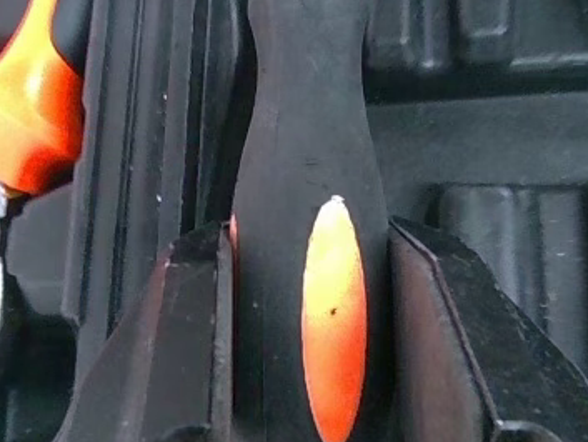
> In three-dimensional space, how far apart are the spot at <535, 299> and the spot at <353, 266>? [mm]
Somewhere around 38 millimeters.
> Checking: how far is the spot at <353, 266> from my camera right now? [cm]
Depth: 8.1 centimeters.
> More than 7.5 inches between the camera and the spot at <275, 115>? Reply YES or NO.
NO
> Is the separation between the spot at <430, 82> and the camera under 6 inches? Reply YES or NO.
YES
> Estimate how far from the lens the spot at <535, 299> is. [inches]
The depth is 4.1 inches.
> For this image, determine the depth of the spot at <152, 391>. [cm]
Looks like 6.0 centimeters.
